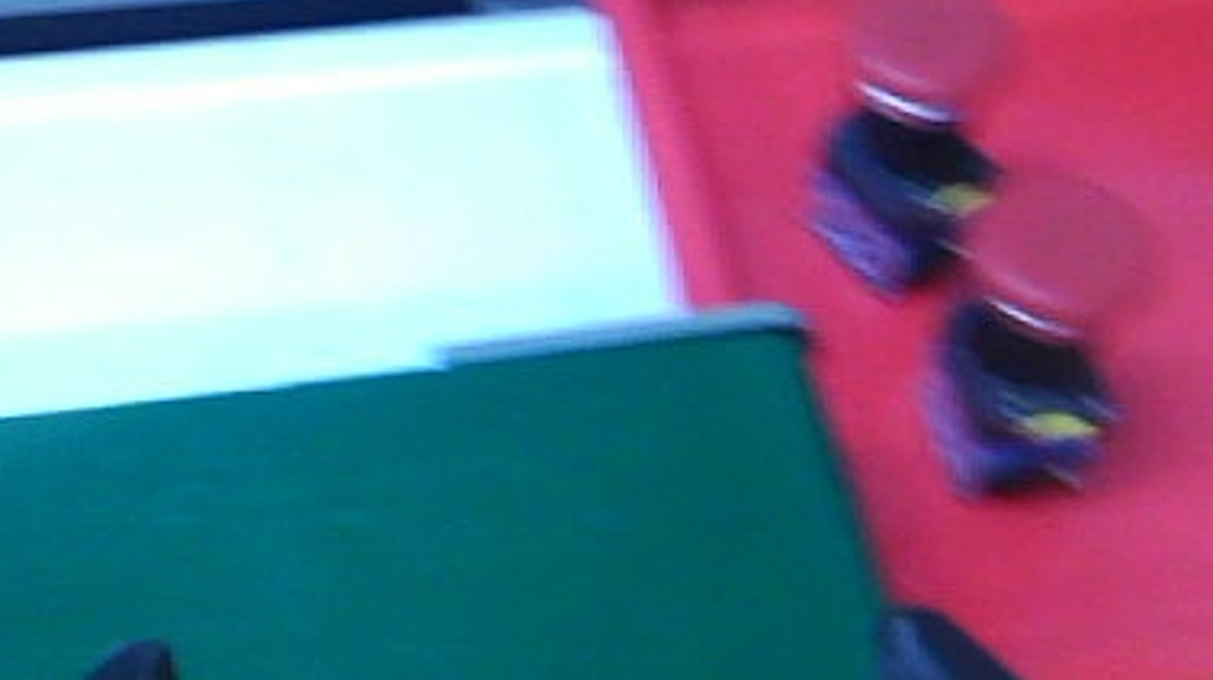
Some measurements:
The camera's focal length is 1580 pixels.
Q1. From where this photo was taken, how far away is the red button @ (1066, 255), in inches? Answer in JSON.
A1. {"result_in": 12.8}

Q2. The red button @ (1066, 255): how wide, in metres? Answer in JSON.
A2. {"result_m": 0.035}

